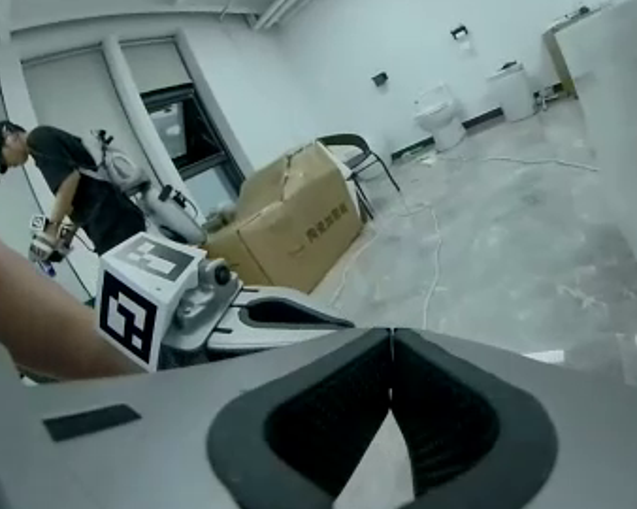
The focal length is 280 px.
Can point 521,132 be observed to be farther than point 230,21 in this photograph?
No

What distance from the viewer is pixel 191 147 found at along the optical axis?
10.486 feet

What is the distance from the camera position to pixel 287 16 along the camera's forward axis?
321.4cm

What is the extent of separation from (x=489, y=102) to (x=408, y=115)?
41.61 inches

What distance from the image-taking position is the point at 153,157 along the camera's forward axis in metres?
2.454

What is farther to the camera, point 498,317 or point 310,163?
point 310,163

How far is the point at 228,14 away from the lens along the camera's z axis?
299.2cm

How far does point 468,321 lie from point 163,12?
12.757ft

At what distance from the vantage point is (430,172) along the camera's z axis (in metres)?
2.096

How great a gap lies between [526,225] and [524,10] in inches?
109.89

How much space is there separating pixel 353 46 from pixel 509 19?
198.4cm

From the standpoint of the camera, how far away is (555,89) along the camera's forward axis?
1.939 m

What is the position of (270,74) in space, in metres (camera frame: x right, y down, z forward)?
(-0.752, -2.356, 3.380)

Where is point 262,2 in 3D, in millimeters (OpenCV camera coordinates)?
(-1001, -3435, 3099)

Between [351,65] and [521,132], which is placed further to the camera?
[351,65]

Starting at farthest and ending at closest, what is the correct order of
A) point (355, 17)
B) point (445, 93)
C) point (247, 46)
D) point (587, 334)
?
point (247, 46)
point (355, 17)
point (445, 93)
point (587, 334)

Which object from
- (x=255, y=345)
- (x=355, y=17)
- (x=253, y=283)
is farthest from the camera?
(x=355, y=17)

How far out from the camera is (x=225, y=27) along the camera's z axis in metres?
2.951

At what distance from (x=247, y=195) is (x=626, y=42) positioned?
183.0 centimetres

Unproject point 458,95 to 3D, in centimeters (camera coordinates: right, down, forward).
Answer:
(158.5, -182.8, 264.8)

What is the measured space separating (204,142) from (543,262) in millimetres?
3471

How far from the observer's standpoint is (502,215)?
38.08 inches

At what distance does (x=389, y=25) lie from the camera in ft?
8.532
